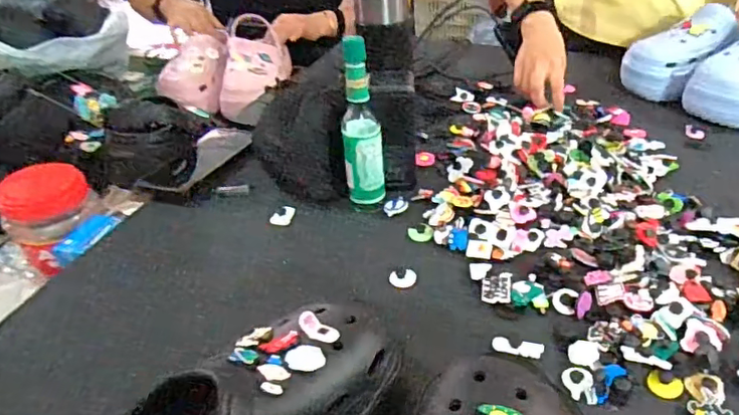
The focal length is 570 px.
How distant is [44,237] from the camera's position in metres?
0.70

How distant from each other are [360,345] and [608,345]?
20.7cm

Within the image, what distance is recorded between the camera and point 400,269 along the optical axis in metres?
0.55

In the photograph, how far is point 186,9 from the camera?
1.17 meters

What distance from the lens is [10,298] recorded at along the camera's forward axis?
0.56 metres

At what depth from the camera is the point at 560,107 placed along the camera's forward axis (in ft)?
2.54

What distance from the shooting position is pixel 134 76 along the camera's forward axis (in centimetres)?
117.4

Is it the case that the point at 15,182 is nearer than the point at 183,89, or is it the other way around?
the point at 15,182

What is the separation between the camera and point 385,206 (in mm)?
633

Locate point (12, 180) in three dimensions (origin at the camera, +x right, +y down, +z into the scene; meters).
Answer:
(-0.378, -0.028, 0.662)

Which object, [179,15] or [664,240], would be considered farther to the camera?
[179,15]

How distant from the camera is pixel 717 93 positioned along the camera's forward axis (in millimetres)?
718

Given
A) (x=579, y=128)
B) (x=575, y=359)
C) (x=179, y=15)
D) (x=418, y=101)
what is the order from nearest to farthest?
(x=575, y=359)
(x=579, y=128)
(x=418, y=101)
(x=179, y=15)

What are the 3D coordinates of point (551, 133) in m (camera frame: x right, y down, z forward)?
(0.230, -0.093, 0.701)

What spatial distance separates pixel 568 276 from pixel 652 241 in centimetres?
10.2

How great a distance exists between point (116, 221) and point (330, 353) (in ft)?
1.27

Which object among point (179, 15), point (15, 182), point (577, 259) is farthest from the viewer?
point (179, 15)

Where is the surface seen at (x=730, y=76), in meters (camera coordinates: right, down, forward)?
(0.479, -0.174, 0.713)

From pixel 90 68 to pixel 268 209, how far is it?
0.47m

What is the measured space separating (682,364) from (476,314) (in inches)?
6.68

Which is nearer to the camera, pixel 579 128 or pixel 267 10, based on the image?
pixel 579 128

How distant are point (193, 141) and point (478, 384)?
58.5 centimetres

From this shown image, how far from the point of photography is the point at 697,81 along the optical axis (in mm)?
737
